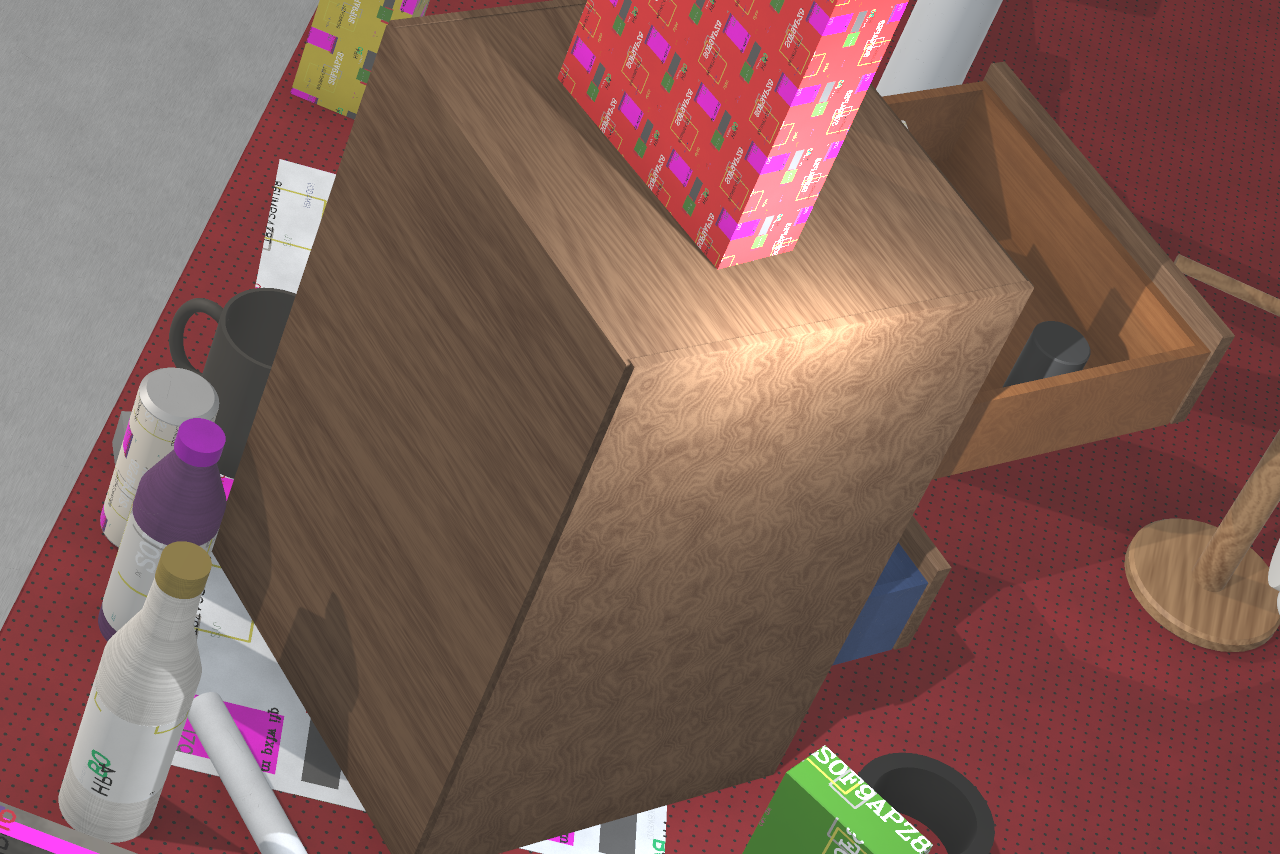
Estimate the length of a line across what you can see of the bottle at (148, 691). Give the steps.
Real size ~ 5.9 cm
Edges: (96, 674), (190, 706)
Apparent size = sqrt((190 - 96)**2 + (706 - 674)**2) = 99 px
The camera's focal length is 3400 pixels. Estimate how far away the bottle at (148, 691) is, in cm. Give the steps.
Depth = focal length * real size / apparent size = 3400 * 5.9 / 99 = 202.6 cm
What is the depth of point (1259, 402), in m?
2.787
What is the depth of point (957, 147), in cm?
238.5
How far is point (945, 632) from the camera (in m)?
2.479
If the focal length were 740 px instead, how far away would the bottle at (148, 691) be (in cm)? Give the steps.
Depth = focal length * real size / apparent size = 740 * 5.9 / 99 = 44.1 cm
